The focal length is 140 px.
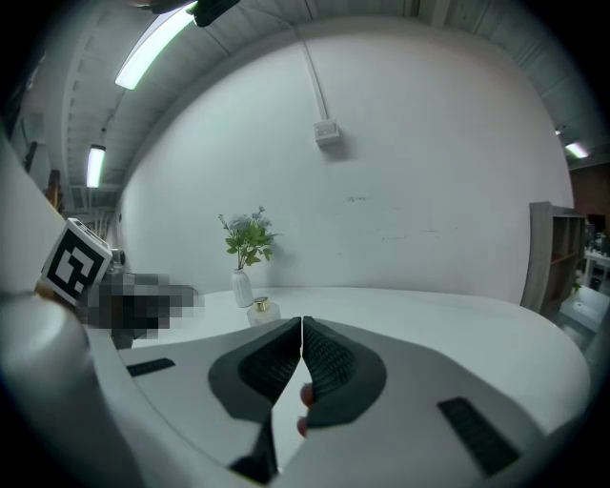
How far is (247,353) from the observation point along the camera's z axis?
2.37 inches

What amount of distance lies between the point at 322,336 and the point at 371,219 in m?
0.45

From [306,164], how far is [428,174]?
430mm

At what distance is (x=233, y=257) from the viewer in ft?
2.13

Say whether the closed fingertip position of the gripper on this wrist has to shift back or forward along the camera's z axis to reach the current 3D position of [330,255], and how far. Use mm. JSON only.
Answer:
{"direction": "forward", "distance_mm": 399}

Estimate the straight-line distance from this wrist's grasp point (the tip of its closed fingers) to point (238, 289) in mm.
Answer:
379

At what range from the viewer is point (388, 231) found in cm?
43.4

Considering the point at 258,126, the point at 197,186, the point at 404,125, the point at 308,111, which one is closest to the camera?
the point at 404,125

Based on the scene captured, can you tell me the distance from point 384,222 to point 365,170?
188mm

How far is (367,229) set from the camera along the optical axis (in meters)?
0.46

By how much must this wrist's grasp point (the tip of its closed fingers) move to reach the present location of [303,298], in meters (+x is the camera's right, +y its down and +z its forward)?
(0.004, 0.122, 0.348)

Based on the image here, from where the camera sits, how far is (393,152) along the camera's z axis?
392 millimetres

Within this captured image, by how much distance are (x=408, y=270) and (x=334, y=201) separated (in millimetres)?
349

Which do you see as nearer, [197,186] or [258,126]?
[258,126]

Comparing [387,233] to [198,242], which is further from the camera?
[198,242]

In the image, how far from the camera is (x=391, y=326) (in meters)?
0.26

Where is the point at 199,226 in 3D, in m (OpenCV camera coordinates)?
(-0.595, -0.109, 0.709)

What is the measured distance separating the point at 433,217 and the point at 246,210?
71.5 centimetres

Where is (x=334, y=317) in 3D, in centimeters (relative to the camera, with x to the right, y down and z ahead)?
(7.3, 18.0, 33.1)

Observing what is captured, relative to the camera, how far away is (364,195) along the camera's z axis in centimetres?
44.4

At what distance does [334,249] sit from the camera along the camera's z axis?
499mm

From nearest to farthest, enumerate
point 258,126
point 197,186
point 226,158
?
point 258,126, point 226,158, point 197,186

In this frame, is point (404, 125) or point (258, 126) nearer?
point (404, 125)

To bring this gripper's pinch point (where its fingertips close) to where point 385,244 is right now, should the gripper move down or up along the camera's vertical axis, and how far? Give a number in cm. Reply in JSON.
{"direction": "up", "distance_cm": 5.6}

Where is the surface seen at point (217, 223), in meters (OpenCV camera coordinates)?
(-0.437, -0.111, 0.659)

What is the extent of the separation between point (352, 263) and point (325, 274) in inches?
4.10

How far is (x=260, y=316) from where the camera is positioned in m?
0.25
